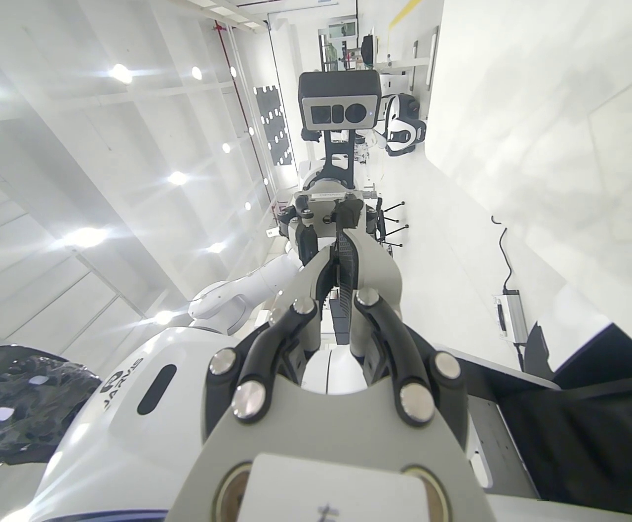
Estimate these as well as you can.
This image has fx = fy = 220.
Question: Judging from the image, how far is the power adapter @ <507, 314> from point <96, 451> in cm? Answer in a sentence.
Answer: A straight line from the power adapter @ <507, 314> to point <96, 451> would be 155 cm long.

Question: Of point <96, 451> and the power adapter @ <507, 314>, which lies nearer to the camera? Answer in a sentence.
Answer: Depth-wise, of point <96, 451> and the power adapter @ <507, 314>, the nearer is point <96, 451>.

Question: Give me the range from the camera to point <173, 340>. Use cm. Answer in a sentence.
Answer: In this image, the depth of point <173, 340> is roughly 41 cm.

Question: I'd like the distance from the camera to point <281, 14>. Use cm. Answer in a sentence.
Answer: The camera sees point <281, 14> at a depth of 536 cm.

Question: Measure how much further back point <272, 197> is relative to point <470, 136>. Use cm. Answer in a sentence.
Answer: Seen from the camera, point <272, 197> lies further off than point <470, 136> by about 716 cm.

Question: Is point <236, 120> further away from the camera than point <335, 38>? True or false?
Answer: true

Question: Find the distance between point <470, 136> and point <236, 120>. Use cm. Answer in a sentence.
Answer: Between point <470, 136> and point <236, 120>, the distance is 740 cm.

